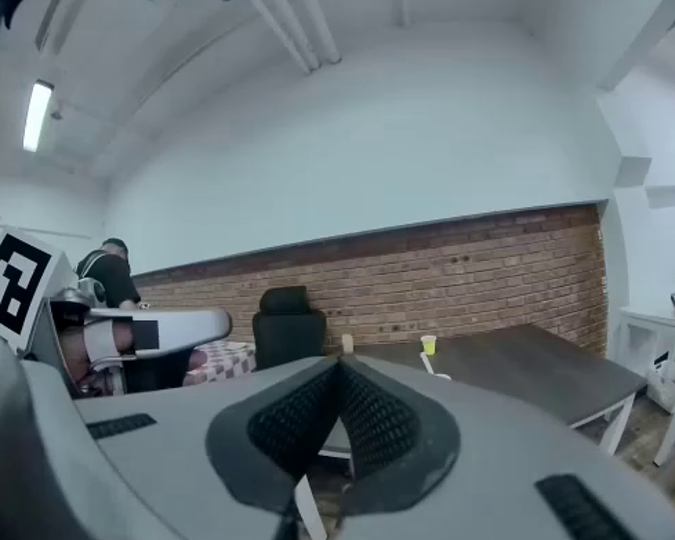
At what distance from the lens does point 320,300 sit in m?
1.277

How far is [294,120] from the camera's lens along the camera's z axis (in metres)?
1.174

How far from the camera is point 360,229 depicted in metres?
1.068

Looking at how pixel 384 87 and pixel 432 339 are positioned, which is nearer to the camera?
pixel 432 339

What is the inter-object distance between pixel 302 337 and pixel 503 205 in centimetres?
127.8

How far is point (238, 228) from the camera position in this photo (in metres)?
1.299

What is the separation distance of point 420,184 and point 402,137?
0.976ft

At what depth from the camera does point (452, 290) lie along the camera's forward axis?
1.058 meters

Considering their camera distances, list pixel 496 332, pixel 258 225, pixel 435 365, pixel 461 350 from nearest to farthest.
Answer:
pixel 435 365
pixel 461 350
pixel 496 332
pixel 258 225

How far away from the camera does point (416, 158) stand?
97.5 cm

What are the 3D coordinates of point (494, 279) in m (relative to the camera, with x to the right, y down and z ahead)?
(0.860, 0.066, 0.988)

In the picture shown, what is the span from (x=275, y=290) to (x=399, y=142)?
1.122 metres

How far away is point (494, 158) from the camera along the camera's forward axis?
2.796 feet

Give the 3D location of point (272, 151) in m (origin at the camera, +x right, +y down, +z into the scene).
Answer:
(-0.432, -0.777, 1.219)

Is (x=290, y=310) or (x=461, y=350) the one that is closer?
(x=461, y=350)

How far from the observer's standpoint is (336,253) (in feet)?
4.077

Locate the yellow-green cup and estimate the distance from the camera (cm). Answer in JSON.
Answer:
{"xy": [427, 343], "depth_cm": 90.9}

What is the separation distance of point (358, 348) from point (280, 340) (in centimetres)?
44.7
